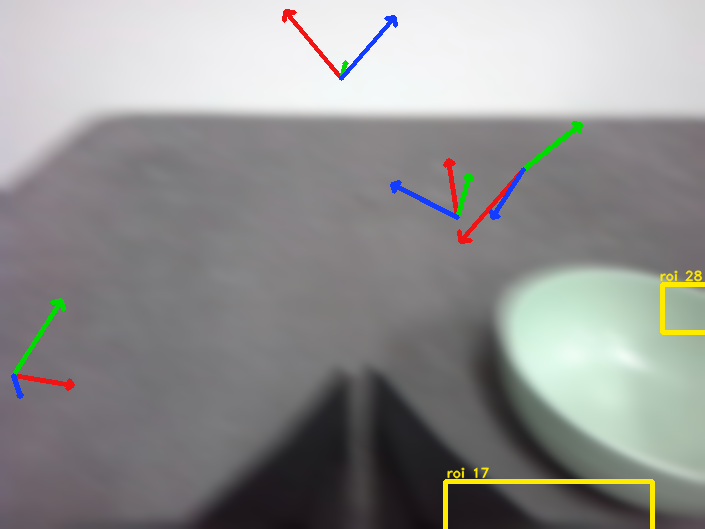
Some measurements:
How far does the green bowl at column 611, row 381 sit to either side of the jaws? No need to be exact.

From here, 141mm to the right.

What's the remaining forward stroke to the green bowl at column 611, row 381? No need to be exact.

Around 139mm forward.

